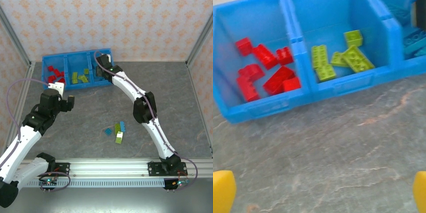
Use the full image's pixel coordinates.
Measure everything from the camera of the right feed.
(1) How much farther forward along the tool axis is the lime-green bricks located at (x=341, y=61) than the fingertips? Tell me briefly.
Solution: Around 34.2 centimeters to go.
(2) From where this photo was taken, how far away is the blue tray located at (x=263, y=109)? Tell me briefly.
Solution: Roughly 34.2 centimeters.
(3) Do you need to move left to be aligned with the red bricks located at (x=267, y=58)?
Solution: Yes.
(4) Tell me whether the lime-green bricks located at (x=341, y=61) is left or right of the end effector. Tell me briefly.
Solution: Should be right.
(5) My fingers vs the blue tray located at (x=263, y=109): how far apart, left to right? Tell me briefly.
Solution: About 10.4 centimeters to the left, I think.
